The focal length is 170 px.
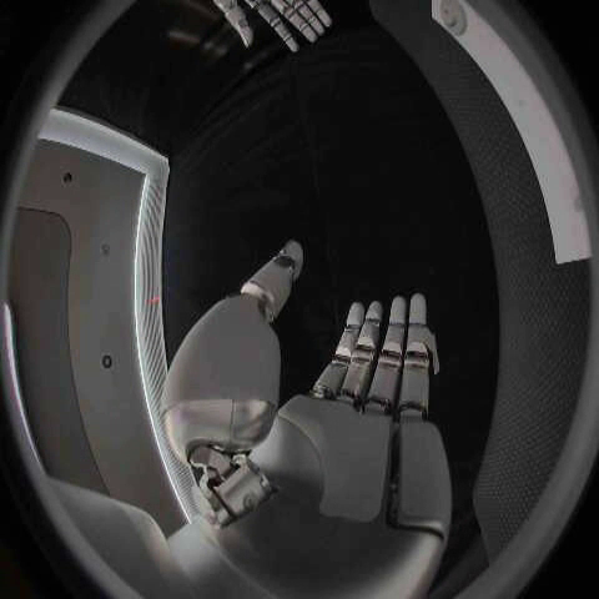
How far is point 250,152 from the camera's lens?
0.813 metres

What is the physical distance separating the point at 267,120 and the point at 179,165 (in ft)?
3.596

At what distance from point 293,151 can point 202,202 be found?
682mm

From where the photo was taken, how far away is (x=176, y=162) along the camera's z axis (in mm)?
1221

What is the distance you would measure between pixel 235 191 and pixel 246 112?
51.9 cm

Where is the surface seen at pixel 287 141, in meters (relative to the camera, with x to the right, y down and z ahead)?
(-0.069, -0.612, 0.689)

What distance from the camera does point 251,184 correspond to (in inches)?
31.06

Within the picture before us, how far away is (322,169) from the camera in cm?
58.7

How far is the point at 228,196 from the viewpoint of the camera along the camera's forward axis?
0.856 metres

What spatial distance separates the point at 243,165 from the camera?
2.716 ft

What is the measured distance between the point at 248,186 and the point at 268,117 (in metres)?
0.373

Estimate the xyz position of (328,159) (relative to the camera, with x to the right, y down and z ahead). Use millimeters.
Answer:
(104, -438, 574)

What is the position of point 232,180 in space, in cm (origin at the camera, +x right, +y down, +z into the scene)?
(-40.4, -56.2, 86.0)

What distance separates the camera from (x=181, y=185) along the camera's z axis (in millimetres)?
1121

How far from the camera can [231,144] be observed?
2.914ft

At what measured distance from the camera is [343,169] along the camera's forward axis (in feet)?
1.788
